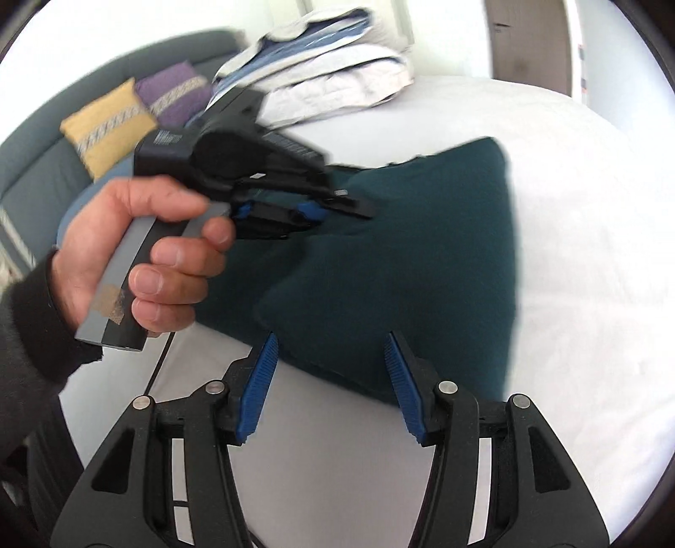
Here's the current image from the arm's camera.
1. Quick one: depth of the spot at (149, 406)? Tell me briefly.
That's 2.4 inches.
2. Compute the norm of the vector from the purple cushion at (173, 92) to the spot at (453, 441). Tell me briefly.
Around 59.8 inches.
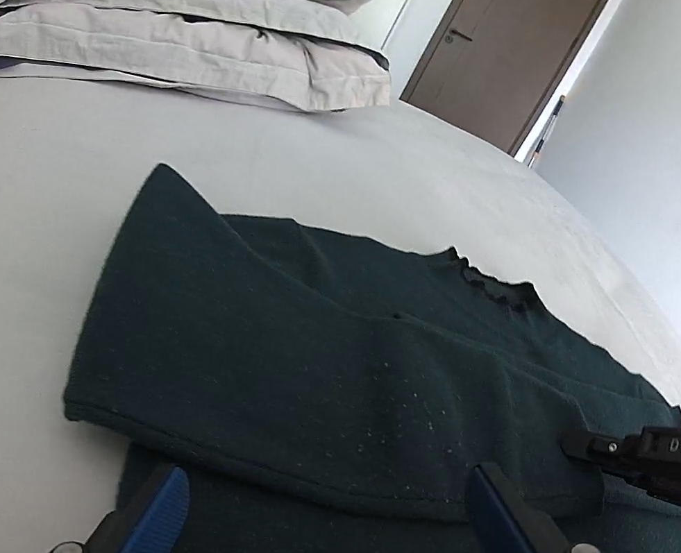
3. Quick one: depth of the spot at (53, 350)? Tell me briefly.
That's 6.3 inches.
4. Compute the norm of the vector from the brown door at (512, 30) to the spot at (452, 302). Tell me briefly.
Around 118.5 inches.
